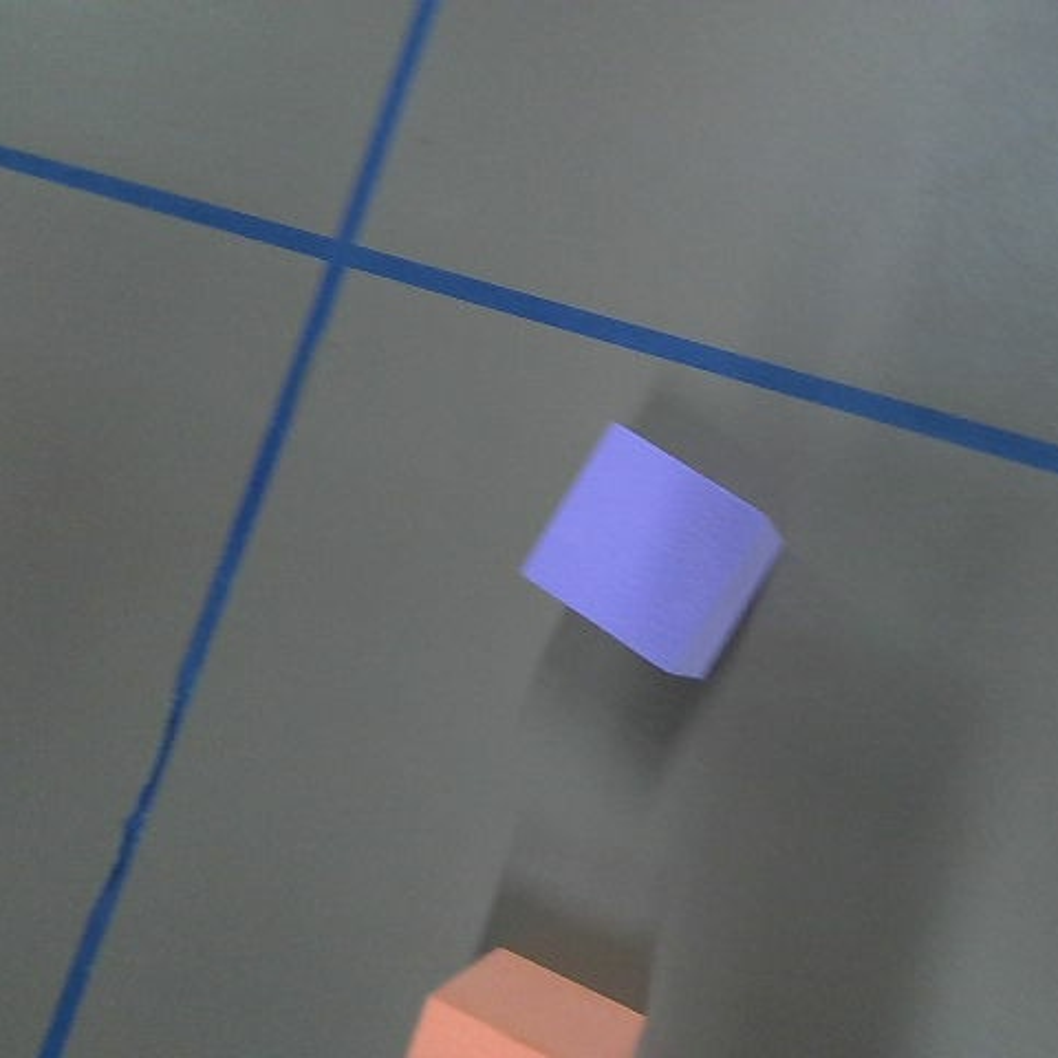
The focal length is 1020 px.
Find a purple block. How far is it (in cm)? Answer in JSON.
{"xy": [660, 556], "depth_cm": 33.4}
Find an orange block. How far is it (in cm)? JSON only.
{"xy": [508, 1008], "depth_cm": 33.8}
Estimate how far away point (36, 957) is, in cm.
42.2
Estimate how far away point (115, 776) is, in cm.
42.7
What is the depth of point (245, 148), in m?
0.460
